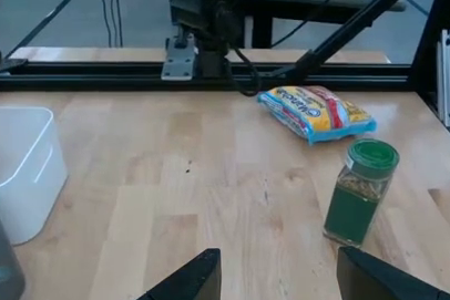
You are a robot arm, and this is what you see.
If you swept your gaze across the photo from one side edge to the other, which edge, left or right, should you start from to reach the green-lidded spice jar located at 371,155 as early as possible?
right

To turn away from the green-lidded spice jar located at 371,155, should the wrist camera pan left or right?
left

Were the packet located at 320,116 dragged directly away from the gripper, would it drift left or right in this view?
right

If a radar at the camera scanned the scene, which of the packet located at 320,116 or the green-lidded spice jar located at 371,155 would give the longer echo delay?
the packet

